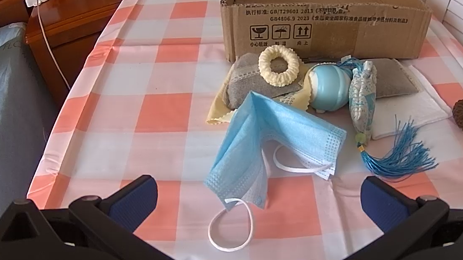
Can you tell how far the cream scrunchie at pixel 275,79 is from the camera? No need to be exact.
Maybe 0.31 meters.
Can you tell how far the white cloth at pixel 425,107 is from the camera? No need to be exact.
Maybe 0.32 meters.
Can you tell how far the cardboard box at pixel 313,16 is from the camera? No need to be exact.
Maybe 0.33 meters.
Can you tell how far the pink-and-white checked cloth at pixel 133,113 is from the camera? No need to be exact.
Maybe 0.32 meters.
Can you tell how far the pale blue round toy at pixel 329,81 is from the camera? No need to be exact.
Maybe 0.29 meters.
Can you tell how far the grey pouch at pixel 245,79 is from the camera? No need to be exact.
Maybe 0.32 meters.
